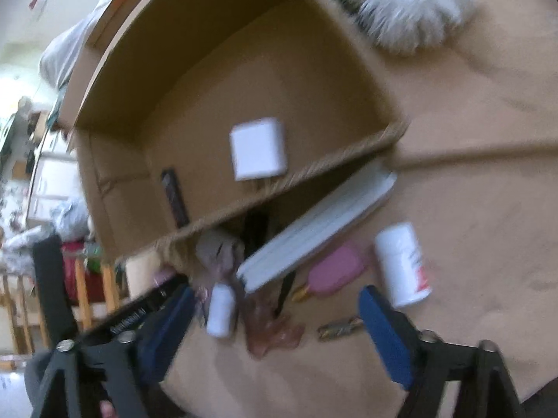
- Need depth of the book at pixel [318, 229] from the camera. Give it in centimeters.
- It's about 13.7 cm away.
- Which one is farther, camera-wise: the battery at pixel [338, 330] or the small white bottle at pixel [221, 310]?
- My answer is the small white bottle.
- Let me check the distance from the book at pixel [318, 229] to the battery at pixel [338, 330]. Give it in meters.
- About 0.083 m.
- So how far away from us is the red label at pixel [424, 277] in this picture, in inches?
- Estimated at 4.5 in.
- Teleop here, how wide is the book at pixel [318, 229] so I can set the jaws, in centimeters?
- It measures about 2.2 cm.
